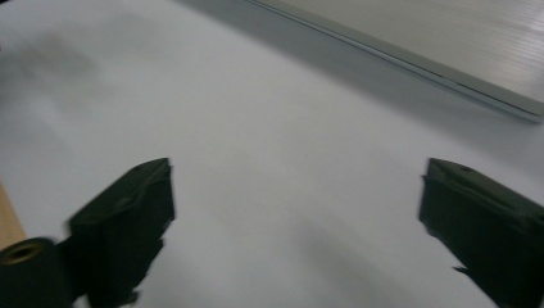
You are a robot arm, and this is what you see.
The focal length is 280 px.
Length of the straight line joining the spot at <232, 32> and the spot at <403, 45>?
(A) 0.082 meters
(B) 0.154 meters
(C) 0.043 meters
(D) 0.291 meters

B

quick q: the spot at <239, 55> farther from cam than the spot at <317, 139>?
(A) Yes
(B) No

A

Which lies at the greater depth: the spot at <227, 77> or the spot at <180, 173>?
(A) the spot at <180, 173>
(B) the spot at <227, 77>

B

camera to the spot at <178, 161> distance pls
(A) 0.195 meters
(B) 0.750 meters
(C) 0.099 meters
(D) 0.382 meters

A

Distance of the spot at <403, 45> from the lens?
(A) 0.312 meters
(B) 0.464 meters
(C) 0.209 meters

C

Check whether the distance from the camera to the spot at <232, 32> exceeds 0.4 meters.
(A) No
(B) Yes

A

